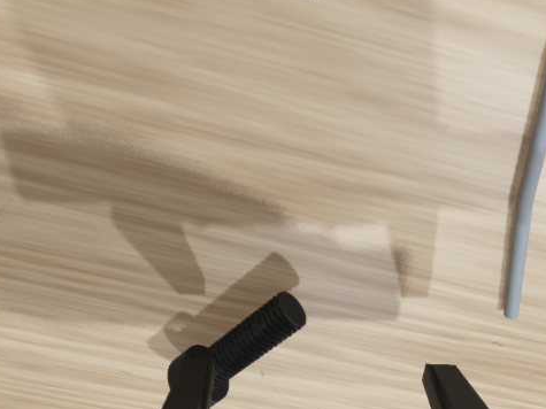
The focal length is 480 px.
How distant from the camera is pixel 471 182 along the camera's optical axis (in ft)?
0.421

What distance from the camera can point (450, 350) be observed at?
158 mm

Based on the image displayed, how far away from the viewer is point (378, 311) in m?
0.150

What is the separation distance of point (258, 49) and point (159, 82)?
0.083 feet

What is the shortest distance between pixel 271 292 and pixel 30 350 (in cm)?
8.4

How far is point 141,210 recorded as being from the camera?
5.22 inches

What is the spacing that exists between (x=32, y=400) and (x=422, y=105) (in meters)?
0.163

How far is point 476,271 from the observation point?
0.468 ft

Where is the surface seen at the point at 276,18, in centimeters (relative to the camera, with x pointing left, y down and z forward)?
(-0.1, -4.2, 10.8)

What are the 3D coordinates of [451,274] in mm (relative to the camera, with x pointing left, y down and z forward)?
(-52, 20, 143)

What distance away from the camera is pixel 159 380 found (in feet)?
0.544

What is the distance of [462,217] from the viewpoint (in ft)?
0.438

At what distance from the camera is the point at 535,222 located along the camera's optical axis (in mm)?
134
